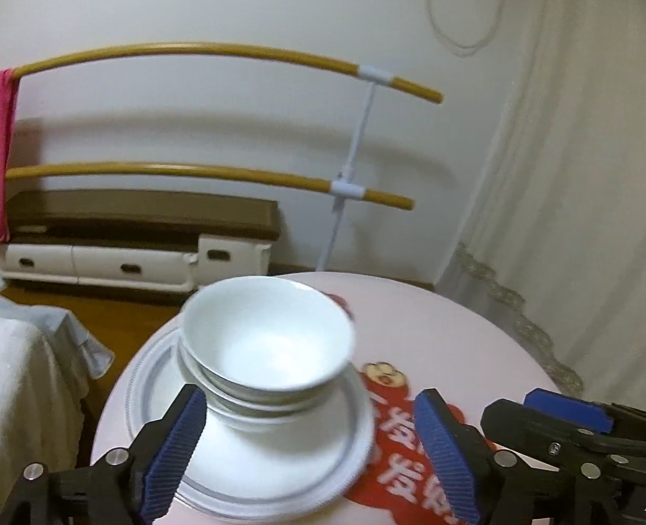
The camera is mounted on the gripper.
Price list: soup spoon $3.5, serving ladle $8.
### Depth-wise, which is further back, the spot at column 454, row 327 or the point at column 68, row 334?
It's the point at column 68, row 334.

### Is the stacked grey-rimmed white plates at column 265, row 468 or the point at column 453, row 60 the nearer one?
Going with the stacked grey-rimmed white plates at column 265, row 468.

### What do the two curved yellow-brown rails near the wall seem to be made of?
They seem to be made of wood or bamboo.

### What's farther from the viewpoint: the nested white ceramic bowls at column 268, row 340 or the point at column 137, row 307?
The point at column 137, row 307 is more distant.

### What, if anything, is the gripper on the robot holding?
The gripper does not appear to be holding anything.

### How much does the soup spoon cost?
The soup spoon costs $3.5.

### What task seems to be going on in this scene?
Stacking or unstacking dishes

